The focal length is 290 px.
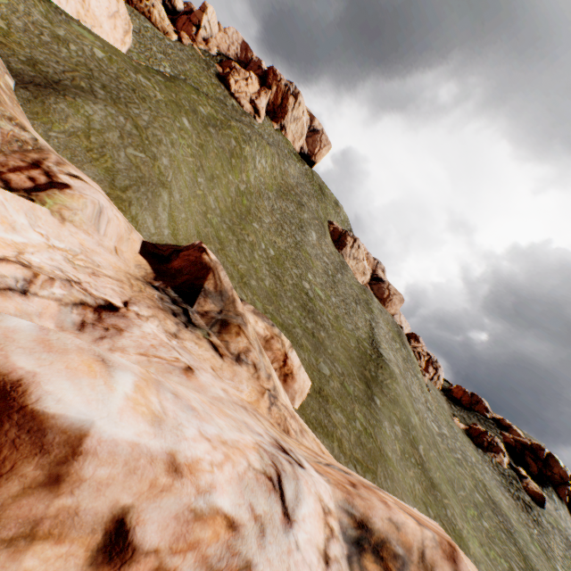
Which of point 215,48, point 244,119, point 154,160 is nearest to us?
point 154,160

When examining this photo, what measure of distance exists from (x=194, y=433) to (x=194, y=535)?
88cm

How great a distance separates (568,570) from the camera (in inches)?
1271

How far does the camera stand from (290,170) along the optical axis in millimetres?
62469

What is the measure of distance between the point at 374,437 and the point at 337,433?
4292 mm

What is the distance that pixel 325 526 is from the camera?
4305 millimetres

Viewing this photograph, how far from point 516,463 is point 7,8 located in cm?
7693

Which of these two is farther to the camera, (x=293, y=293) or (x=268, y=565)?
(x=293, y=293)

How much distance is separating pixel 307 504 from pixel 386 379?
2823 centimetres

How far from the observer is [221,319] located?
1166cm

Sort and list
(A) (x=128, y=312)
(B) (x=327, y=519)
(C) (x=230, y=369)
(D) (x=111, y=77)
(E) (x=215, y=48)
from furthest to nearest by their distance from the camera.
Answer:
1. (E) (x=215, y=48)
2. (D) (x=111, y=77)
3. (C) (x=230, y=369)
4. (A) (x=128, y=312)
5. (B) (x=327, y=519)

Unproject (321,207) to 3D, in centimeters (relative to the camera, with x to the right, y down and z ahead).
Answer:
(892, -1928, 7050)

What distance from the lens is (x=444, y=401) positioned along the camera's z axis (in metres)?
55.5

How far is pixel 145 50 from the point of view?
42.3 metres

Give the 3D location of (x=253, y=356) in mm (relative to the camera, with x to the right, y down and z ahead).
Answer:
(-1237, 2770, 11148)

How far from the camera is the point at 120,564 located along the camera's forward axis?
2090mm

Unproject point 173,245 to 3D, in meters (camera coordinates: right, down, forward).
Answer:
(-6.16, -2.19, 15.72)

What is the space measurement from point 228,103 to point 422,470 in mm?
66129

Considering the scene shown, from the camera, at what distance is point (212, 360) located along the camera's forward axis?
373 inches

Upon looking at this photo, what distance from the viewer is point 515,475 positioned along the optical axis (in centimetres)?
4309

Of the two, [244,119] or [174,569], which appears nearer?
[174,569]

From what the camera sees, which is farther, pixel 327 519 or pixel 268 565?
pixel 327 519

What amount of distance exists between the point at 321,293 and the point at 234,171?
17.7 m
